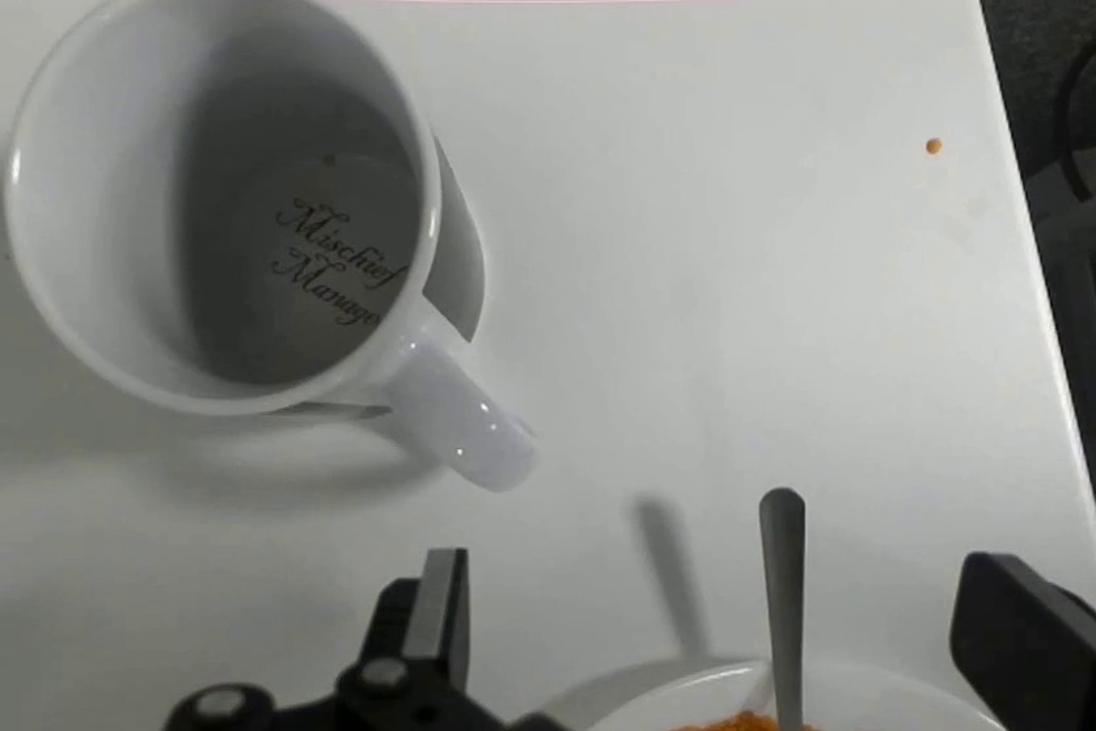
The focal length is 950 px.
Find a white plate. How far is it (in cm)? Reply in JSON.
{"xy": [862, 698], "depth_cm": 28.3}
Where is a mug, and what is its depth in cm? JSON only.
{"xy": [245, 240], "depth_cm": 27.7}
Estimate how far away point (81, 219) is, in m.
0.206
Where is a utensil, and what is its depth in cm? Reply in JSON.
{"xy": [781, 506], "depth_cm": 28.0}
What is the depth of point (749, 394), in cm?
28.5
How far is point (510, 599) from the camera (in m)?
0.289
